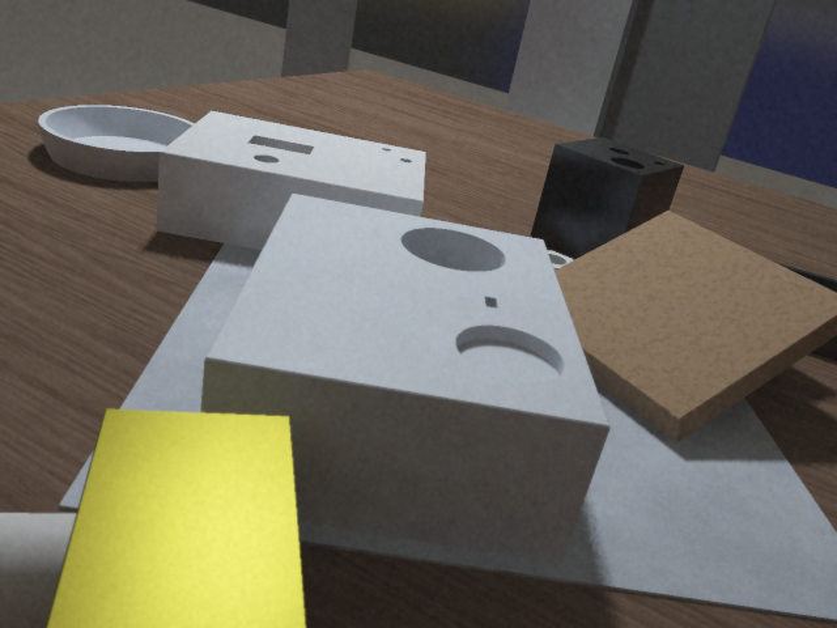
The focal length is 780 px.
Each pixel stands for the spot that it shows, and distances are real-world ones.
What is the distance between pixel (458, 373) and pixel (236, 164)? 23.4 cm
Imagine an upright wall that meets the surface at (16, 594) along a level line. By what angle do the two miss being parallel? 24°
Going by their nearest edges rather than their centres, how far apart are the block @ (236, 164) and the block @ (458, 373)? 5.6 cm
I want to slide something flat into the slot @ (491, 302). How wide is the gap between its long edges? 0.5 cm
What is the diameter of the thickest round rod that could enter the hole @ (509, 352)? 3.8 cm
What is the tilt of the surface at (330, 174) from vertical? 90°
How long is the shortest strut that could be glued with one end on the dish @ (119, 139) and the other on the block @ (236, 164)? 0.7 cm
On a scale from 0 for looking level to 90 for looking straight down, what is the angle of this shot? 26°
